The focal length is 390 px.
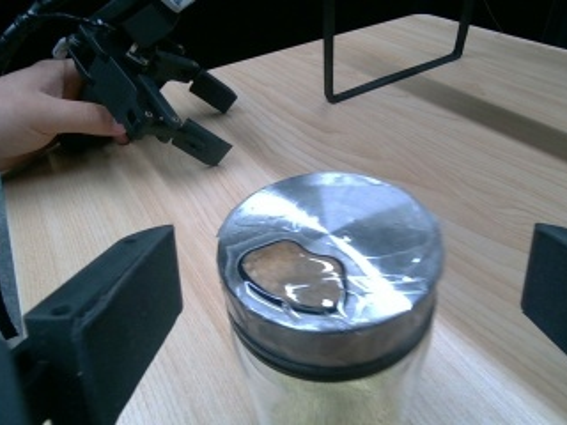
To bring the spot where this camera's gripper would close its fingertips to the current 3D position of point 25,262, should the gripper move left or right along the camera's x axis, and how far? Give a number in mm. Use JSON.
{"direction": "left", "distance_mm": 161}

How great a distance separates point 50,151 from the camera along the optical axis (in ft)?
1.049

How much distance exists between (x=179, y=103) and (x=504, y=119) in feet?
0.955

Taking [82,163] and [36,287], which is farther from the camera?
[82,163]

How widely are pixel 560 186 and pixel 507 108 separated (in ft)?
0.373

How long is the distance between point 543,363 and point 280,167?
0.194 m

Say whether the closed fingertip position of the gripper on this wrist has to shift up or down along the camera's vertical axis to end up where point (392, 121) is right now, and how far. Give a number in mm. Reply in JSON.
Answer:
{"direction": "up", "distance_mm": 84}

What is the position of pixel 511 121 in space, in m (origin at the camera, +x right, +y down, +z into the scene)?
(0.189, -0.076, 0.304)

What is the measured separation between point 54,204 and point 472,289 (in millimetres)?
261

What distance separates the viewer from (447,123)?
311 mm

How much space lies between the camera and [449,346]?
16.4 cm

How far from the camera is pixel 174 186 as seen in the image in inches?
10.62

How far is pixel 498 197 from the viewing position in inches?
9.21

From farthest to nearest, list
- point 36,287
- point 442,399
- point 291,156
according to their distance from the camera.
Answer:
1. point 291,156
2. point 36,287
3. point 442,399

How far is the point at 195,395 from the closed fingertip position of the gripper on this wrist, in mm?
103

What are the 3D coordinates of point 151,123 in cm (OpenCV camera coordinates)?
(-8.5, -5.8, 25.6)

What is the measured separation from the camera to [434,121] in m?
0.314

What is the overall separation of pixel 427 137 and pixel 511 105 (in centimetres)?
9.9

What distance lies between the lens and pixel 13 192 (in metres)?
0.278

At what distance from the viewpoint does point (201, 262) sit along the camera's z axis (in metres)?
0.218

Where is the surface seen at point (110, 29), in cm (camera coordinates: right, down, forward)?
(-11.9, -12.7, 27.5)

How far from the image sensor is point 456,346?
164 mm

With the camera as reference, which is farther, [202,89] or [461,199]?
[202,89]

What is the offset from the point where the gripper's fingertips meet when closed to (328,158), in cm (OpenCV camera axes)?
(1.7, -4.7, 17.5)

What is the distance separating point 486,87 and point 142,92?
30.5cm

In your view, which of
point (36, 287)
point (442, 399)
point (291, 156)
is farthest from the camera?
point (291, 156)
